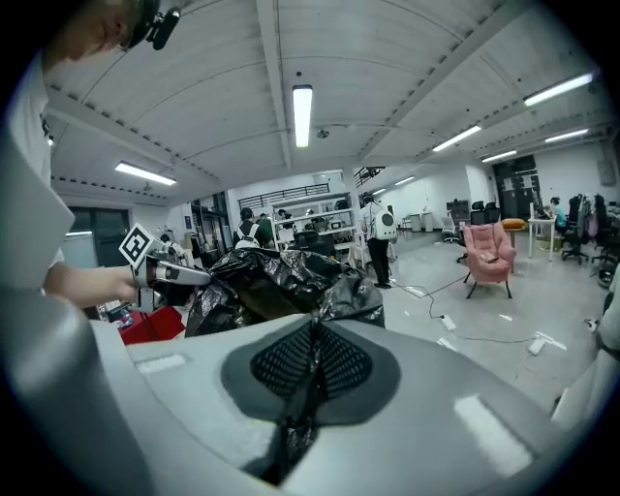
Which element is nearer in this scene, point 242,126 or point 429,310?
point 429,310

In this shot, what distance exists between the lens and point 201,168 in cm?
246.9

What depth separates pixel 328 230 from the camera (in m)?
3.36

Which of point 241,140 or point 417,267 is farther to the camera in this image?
point 417,267

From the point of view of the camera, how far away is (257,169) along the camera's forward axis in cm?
330.6

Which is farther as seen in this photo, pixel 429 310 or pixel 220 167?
pixel 220 167

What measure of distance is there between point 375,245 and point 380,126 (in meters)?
2.11

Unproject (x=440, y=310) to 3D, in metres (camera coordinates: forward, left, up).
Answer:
(1.321, -1.498, -0.779)

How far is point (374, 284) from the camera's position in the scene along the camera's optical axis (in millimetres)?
2438

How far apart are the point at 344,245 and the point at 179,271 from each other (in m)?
3.34

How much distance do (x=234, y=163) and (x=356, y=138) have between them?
268.3 centimetres

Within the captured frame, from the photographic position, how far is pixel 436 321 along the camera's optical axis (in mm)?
1193

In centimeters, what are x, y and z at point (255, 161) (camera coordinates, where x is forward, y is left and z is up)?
(290.0, 129.7, 186.6)

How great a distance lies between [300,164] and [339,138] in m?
1.22

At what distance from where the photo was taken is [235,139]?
6.429 feet

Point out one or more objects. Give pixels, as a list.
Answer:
- bag [282,281]

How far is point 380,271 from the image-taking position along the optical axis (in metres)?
2.27

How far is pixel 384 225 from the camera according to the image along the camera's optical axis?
76.50 inches
